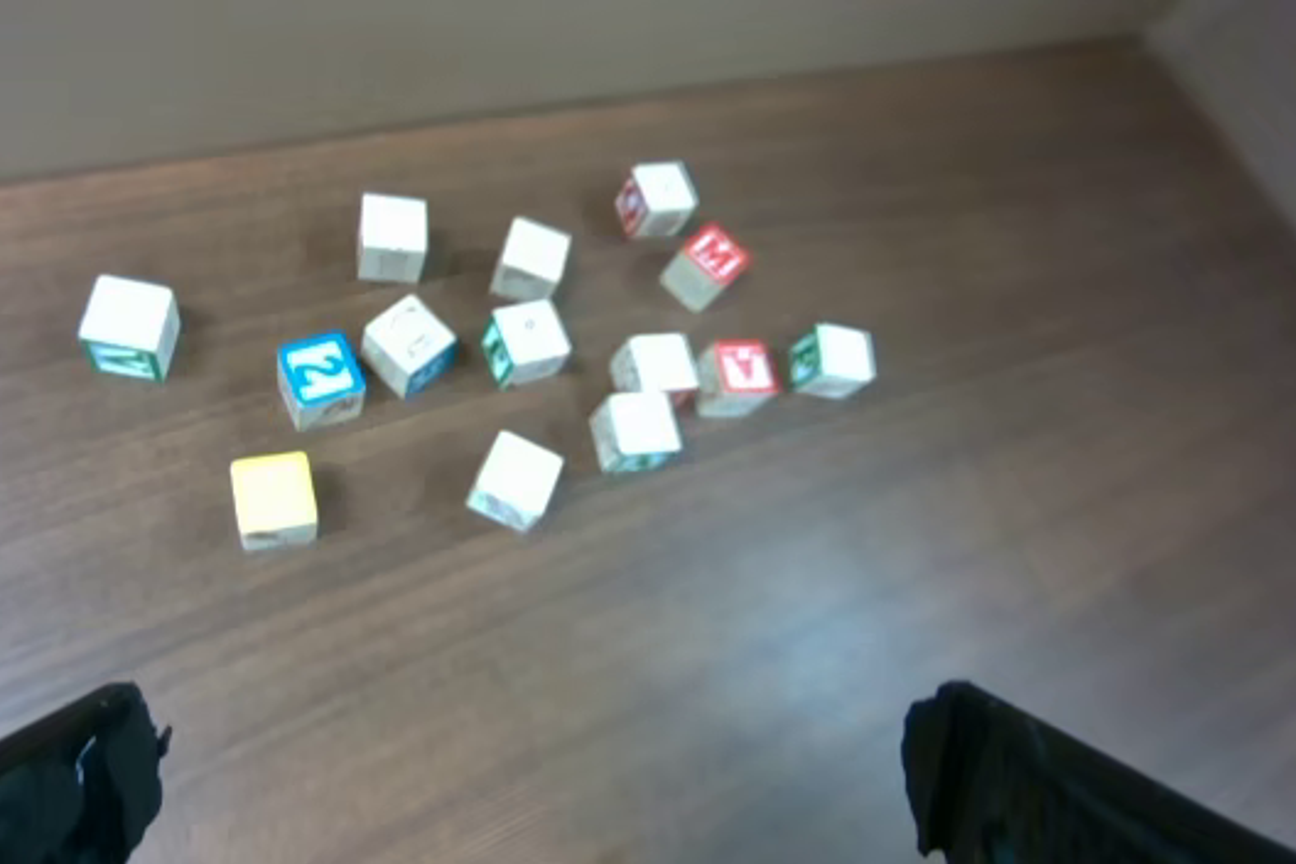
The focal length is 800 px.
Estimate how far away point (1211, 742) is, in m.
0.434
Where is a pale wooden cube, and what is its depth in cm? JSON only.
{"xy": [131, 322], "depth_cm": 32.3}
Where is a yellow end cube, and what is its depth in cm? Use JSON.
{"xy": [273, 479], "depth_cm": 31.5}
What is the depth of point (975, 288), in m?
0.517
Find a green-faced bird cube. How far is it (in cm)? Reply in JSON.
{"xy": [833, 352], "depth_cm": 42.3}
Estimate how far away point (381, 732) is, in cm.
31.9
